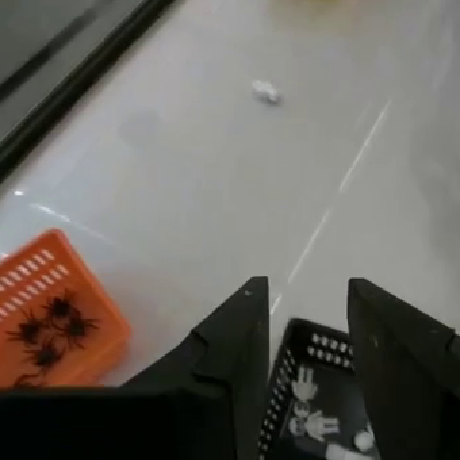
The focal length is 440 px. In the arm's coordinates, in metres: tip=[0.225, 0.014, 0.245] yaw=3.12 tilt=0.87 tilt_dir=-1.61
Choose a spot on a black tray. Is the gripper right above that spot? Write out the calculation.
Black tray: pixel (315, 349)
Where the gripper would land: (277, 412)
Gap right in the picture ≈ 0.028 m
Gap up in the picture ≈ 0.043 m
Picture right, in the arm's axes = (cos(yaw), sin(yaw)) = (cos(3.12), sin(3.12)) = (-1.000, 0.022)
Picture up, in the arm's axes = (-sin(yaw), cos(yaw)) = (-0.022, -1.000)
Move = gap right × picture right + gap up × picture up = 0.028 × (-1.000, 0.022) + 0.043 × (-0.022, -1.000) = (-0.029, -0.042) m
Goal = tip + move = (0.225, 0.014) + (-0.029, -0.042) = (0.196, -0.028) m
Length of the move = √((-0.029)² + (-0.042)²) = 0.051 m
Lined up (within 0.02 m)? 0.051 ≥ 0.02, so no
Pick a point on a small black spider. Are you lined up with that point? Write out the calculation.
Small black spider: pixel (45, 356)
Where the gripper would land: (277, 412)
Gap right in the picture ≈ -0.185 m
Gap up in the picture ≈ 0.041 m
Picture right, in the arm's axes = (cos(yaw), sin(yaw)) = (cos(3.12), sin(3.12)) = (-1.000, 0.022)
Picture up, in the arm's axes = (-sin(yaw), cos(yaw)) = (-0.022, -1.000)
Move = gap right × picture right + gap up × picture up = -0.185 × (-1.000, 0.022) + 0.041 × (-0.022, -1.000) = (0.184, -0.045) m
Goal = tip + move = (0.225, 0.014) + (0.184, -0.045) = (0.409, -0.031) m
Length of the move = √(0.184² + (-0.045)²) = 0.189 m
Lined up (within 0.02 m)? 0.189 ≥ 0.02, so no
